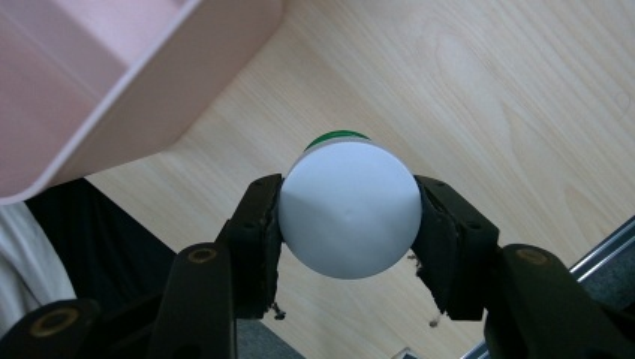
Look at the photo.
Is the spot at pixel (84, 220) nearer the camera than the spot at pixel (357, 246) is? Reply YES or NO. NO
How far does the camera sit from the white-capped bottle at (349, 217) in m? roughly 0.078 metres
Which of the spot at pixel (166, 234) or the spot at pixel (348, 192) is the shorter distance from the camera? the spot at pixel (348, 192)
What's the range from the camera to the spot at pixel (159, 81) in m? roughly 0.131 metres
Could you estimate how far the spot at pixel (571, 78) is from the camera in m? roughly 0.236 metres
